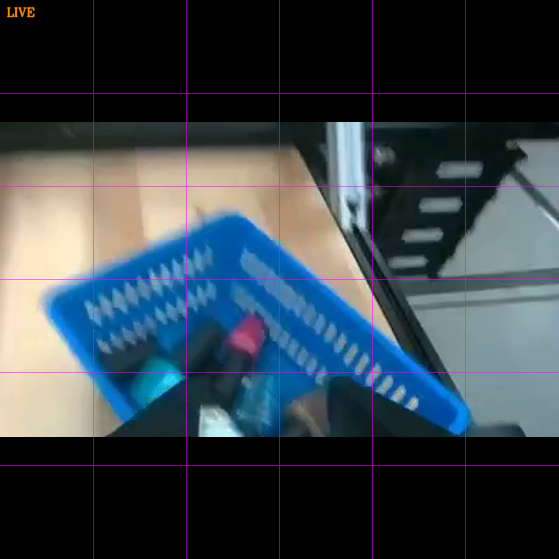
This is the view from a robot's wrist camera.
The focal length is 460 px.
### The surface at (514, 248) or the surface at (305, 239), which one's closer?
The closer one is the surface at (305, 239).

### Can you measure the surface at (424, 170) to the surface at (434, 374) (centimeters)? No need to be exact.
Approximately 26 cm.

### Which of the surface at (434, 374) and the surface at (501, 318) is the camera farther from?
the surface at (501, 318)

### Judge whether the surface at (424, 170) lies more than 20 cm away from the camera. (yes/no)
yes

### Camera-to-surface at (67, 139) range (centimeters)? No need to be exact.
Roughly 35 cm.

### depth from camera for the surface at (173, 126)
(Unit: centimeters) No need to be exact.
Maybe 38 cm.

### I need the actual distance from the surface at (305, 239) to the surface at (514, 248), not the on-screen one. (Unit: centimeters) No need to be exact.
I get 190 cm.

